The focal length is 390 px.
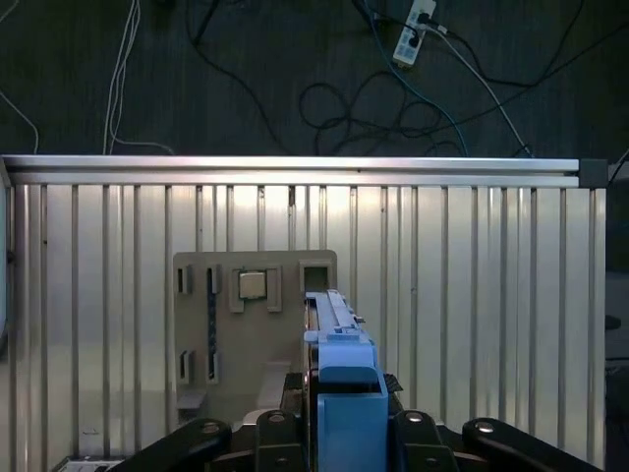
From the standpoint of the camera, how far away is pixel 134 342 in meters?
0.50

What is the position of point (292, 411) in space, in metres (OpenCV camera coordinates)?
(-0.006, 0.053, 0.121)

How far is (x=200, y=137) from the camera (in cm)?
133.2

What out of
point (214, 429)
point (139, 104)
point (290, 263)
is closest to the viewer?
point (214, 429)

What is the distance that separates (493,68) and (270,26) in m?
0.79

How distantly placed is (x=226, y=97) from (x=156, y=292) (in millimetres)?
1007

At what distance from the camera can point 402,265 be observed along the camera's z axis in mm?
508

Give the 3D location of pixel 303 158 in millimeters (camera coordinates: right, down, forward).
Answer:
(-13, -107, 503)

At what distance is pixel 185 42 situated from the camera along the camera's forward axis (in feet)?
4.36

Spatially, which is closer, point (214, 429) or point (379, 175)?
point (214, 429)

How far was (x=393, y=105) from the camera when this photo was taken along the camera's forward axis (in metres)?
1.35

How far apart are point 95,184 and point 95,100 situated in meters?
1.04

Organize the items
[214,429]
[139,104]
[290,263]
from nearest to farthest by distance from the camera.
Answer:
[214,429], [290,263], [139,104]

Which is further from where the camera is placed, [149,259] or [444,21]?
[444,21]

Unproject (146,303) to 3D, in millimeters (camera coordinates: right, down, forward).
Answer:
(-214, 79, 500)

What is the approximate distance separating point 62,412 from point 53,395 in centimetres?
2.4

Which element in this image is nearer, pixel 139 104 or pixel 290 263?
pixel 290 263

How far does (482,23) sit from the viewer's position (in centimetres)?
135.2

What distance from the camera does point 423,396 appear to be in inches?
20.00

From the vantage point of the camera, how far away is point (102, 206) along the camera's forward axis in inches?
19.63

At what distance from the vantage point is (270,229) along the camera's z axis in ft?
1.65

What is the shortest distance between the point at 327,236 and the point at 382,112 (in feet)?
3.20

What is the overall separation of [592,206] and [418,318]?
277 mm
